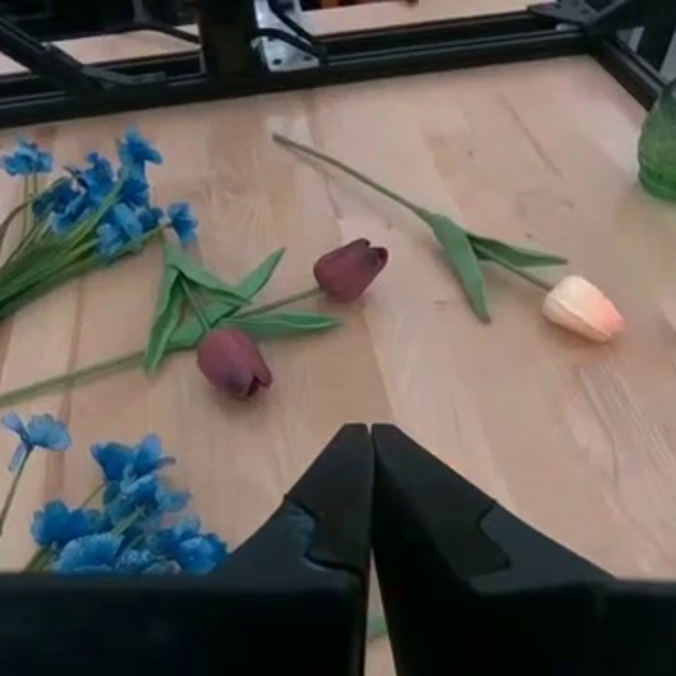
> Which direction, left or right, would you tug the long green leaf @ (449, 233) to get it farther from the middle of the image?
right
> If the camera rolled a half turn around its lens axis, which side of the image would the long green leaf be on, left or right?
left
